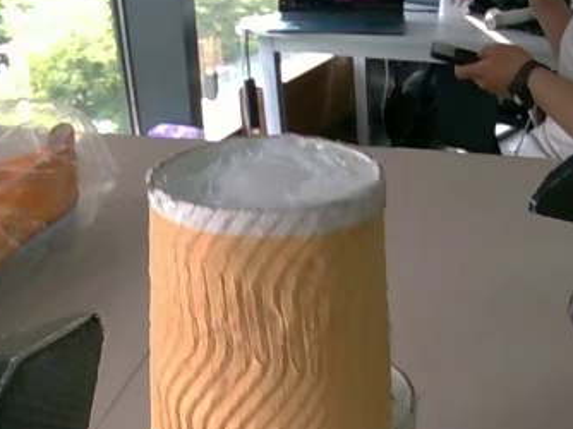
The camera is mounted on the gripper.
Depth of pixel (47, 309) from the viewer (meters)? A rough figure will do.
I'd estimate 0.42 meters.
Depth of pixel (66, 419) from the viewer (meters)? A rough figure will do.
I'd estimate 0.08 meters.
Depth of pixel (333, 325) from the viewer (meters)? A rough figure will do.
I'd estimate 0.14 meters.
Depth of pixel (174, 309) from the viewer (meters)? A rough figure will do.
I'd estimate 0.14 meters.
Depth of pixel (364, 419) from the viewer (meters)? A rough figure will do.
I'd estimate 0.15 meters.
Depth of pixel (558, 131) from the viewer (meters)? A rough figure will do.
I'd estimate 1.10 meters.
